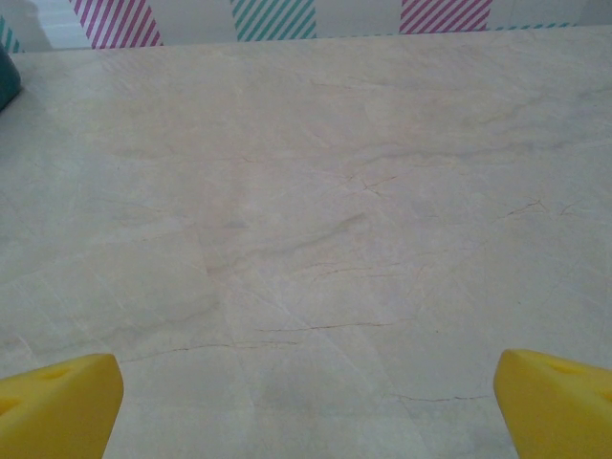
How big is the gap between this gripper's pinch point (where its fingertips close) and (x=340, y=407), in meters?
0.07

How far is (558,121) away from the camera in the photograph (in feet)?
0.86

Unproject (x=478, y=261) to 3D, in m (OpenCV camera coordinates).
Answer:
(0.091, 0.016, 0.193)

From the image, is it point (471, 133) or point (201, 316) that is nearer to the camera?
point (201, 316)

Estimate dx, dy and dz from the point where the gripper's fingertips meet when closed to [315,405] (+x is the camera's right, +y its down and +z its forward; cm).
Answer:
(0.4, 3.7, 6.1)

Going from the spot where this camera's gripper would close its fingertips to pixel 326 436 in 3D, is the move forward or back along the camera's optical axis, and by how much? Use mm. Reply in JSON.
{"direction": "forward", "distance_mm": 54}

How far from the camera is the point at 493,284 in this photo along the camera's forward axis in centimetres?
18.3

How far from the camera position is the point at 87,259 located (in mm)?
216

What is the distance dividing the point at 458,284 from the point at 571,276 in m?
0.06

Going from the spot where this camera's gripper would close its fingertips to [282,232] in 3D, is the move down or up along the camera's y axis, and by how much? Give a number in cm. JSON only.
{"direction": "up", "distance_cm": 3.4}

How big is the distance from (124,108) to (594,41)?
0.42 metres

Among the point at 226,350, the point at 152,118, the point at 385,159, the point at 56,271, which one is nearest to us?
the point at 226,350

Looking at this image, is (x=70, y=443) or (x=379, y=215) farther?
(x=379, y=215)

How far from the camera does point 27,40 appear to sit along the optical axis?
43.0 centimetres

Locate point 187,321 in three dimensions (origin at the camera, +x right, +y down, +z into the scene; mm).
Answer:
(-56, 45, 185)

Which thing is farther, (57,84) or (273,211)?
(57,84)

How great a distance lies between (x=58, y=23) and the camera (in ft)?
1.35

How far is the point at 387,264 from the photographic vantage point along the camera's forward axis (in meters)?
0.20

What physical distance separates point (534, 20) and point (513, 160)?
0.23m

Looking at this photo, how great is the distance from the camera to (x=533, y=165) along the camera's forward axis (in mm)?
236

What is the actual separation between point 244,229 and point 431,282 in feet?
0.35

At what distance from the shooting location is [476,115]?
27.6 cm

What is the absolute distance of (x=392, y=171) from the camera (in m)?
0.24

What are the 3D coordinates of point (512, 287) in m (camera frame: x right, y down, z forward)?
(0.103, 0.028, 0.182)

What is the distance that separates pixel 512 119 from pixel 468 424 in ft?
0.71

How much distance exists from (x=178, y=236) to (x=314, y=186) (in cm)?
8.8

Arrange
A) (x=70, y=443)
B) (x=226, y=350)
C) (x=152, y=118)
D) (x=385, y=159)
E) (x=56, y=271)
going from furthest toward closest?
(x=152, y=118)
(x=385, y=159)
(x=56, y=271)
(x=226, y=350)
(x=70, y=443)
